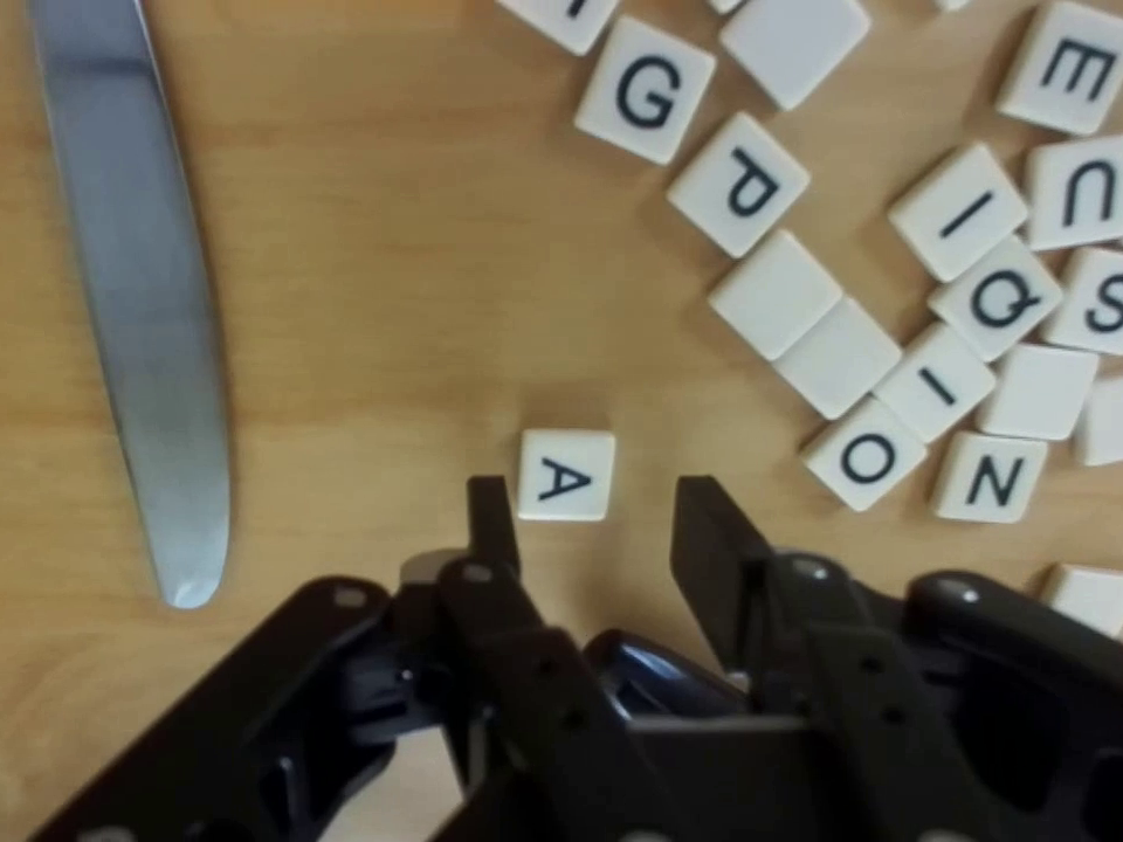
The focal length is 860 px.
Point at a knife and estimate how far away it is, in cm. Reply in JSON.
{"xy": [146, 305], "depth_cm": 15.6}
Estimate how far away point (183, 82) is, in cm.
14.6
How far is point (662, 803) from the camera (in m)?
0.07
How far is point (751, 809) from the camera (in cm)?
8.4
